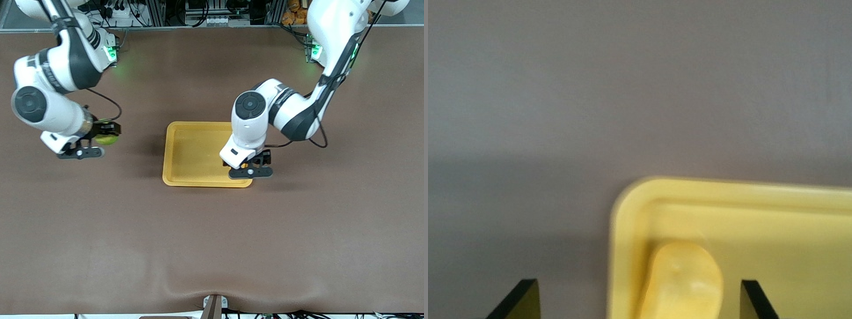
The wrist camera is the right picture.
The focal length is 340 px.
farther from lens, the spot at (x=703, y=312) or the spot at (x=595, y=287) = The spot at (x=595, y=287).
the spot at (x=664, y=316)-the spot at (x=532, y=174) closer to camera = The spot at (x=664, y=316).
the potato located at (x=681, y=300) depth estimate = 24.9 centimeters.
range the spot at (x=703, y=312) to the potato located at (x=681, y=300) = 2.0 centimeters.
the spot at (x=648, y=208) → the spot at (x=595, y=287) length = 8.9 centimeters.
